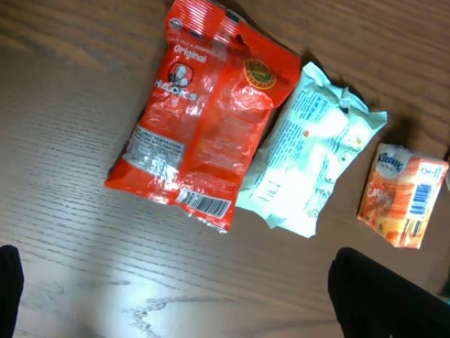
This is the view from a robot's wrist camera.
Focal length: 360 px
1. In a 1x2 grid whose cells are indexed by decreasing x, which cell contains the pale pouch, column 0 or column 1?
Column 0.
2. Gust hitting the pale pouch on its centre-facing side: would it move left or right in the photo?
Right.
